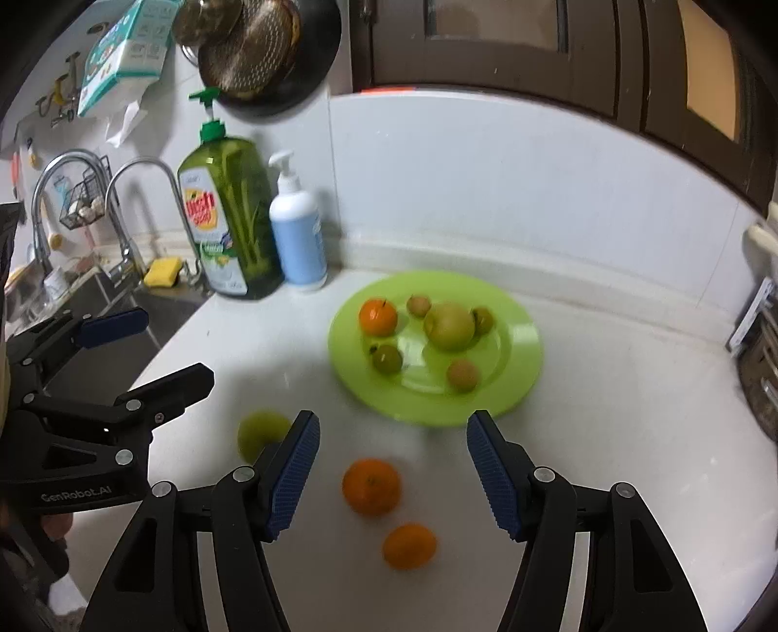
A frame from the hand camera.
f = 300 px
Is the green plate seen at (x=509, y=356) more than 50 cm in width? Nope
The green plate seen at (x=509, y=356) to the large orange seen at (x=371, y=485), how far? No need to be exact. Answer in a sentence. My estimate is 19 cm.
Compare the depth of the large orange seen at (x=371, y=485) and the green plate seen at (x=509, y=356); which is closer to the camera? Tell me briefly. the large orange
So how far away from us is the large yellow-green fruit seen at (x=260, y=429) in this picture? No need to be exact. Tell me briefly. Looks like 19 cm.
